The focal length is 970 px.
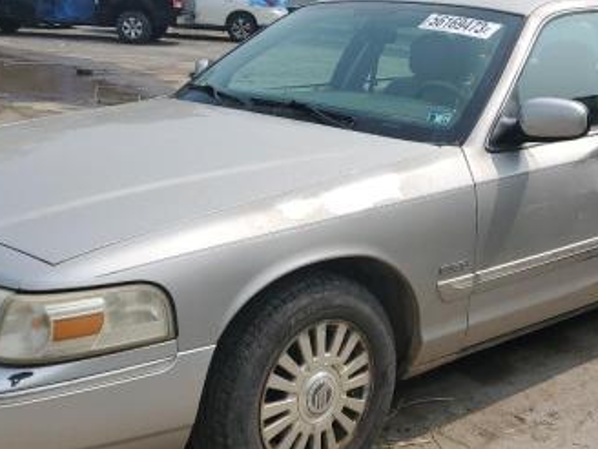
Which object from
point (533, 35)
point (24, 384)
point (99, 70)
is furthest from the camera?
point (99, 70)

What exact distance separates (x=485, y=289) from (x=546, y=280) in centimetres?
37

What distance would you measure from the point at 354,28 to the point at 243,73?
52cm

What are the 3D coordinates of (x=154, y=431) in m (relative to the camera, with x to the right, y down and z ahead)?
(-0.40, 0.57, 2.68)

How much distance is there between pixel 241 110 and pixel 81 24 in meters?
19.0

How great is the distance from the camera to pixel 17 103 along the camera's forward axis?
11030mm

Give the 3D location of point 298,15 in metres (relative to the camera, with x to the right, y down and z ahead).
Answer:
(0.00, -0.98, 4.58)

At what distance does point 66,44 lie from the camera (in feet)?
65.9

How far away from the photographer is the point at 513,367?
14.1 ft

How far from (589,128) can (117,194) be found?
1.97m

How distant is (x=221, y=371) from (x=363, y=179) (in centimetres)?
78

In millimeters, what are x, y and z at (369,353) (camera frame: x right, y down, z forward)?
(231, 421, 3183)

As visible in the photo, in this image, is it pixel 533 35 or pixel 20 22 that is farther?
pixel 20 22

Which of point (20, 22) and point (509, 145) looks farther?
point (20, 22)

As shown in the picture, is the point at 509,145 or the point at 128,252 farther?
the point at 509,145

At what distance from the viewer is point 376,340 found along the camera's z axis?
10.4 feet

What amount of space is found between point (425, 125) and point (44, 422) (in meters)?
1.75

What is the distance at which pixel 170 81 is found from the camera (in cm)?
1433

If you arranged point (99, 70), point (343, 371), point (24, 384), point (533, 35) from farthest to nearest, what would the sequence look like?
point (99, 70) → point (533, 35) → point (343, 371) → point (24, 384)

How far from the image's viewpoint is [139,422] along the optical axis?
264cm

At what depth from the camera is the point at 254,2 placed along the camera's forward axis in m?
23.6

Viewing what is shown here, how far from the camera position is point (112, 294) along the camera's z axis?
2.55 metres

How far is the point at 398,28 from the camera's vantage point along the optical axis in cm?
402
